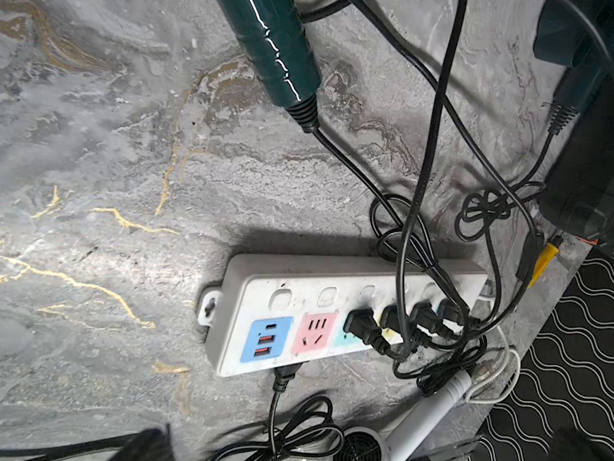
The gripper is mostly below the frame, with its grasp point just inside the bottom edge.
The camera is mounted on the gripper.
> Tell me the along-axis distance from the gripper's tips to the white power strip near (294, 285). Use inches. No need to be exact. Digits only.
7
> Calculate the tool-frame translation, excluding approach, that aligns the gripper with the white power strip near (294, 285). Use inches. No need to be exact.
2 left, 3 down
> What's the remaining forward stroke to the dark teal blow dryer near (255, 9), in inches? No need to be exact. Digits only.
6
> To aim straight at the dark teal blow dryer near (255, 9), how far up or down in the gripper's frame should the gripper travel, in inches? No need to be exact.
3 up
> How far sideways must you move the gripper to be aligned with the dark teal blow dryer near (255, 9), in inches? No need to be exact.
2 left
